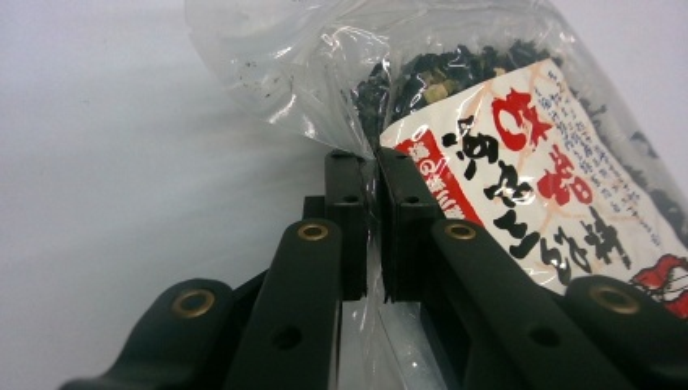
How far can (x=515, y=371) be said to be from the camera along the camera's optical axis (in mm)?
47

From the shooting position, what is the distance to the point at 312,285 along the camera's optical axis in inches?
2.45

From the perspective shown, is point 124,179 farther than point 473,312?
Yes

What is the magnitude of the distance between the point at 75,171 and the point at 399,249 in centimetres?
8.2

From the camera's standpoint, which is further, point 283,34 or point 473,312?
point 283,34

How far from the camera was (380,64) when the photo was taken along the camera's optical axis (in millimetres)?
115

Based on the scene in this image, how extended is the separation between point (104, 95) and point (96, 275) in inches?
1.85

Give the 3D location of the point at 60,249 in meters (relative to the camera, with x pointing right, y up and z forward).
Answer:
(-0.067, -0.013, 0.082)

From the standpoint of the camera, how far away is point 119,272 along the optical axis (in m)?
0.084

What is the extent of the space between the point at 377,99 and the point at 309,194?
0.037 m

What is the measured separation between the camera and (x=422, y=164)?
102 mm

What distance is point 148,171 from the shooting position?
90 millimetres

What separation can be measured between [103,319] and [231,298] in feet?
0.143

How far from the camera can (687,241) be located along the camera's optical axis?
0.124m

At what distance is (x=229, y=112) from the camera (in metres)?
0.096

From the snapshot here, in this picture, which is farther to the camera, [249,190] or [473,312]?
[249,190]

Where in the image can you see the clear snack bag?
(487,147)

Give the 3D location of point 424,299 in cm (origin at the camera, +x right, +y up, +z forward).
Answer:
(1.9, -2.5, 8.5)
